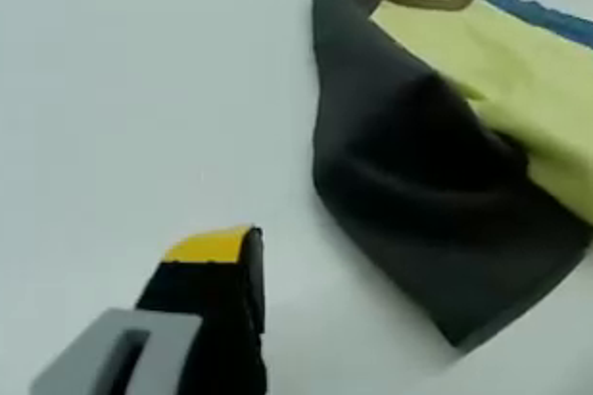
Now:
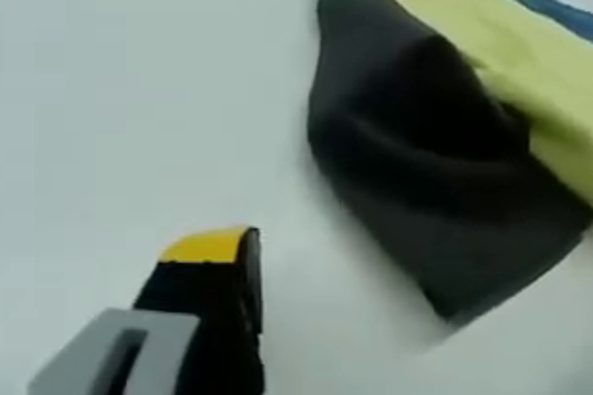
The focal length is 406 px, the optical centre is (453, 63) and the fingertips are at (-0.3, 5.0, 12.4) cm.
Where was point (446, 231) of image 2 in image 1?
[449, 261]
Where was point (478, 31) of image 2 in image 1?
[473, 53]
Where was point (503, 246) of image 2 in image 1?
[506, 271]
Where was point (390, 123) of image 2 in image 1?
[390, 164]
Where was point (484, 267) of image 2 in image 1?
[489, 293]
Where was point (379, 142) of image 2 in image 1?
[381, 183]
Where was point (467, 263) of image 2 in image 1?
[473, 291]
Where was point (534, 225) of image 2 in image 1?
[535, 249]
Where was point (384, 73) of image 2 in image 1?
[382, 115]
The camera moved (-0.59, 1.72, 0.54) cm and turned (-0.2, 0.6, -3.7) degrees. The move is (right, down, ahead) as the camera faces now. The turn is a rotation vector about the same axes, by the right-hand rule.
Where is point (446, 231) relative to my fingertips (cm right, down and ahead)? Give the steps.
In image 1: (449, 261)
Lens distortion: too large to triangulate
Estimated depth: about 15.9 cm
Right of the camera: about -0.3 cm
Down from the camera: about 7.0 cm
Offset = (right, down, depth) - fingertips = (-0.3, 7.0, 15.9) - (-0.3, 5.0, 12.4) = (0.0, 2.0, 3.5) cm
Between the fingers? no
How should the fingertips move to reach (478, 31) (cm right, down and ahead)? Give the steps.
In image 1: (473, 53)
Lens distortion: small
Without the rotation = (473, 53) rotated by (0.2, -0.6, 3.7) degrees = (469, 53)
Disparity in y = 53 - 31 = 22 px
Pixels from centre = 53 - 63 = -10 px
Depth = (focal length * move down - pixels from centre * move ahead) / disparity = (406 * 1.72 - (-10) * 0.54) / 22 = (698.32 - (-5.4)) / 22 = 703.72 / 22 = 32.0 cm
Right of the camera = (x - centre x) * depth / focal length = (478 - 453) * 32.0 / 406 = 2.0 cm
Down from the camera = (y - centre y) * depth / focal length = (31 - 63) * 32.0 / 406 = -2.5 cm
Offset = (right, down, depth) - fingertips = (2.0, -2.5, 32.0) - (-0.3, 5.0, 12.4) = (2.3, -7.5, 19.6) cm
Between the fingers? no
